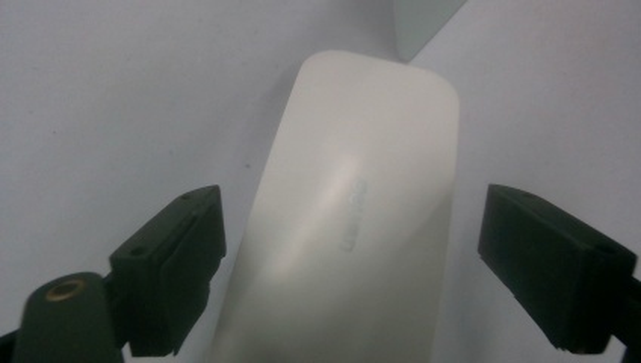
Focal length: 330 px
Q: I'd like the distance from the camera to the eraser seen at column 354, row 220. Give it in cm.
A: approx. 10.7 centimeters
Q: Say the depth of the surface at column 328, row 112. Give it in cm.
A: approx. 12.0 centimeters
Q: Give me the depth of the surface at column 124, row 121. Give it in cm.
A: approx. 14.3 centimeters
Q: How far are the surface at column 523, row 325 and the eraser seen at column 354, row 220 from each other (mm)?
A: approx. 77 millimeters
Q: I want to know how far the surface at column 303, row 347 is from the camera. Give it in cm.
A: approx. 9.2 centimeters
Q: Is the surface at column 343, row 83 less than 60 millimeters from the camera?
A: no
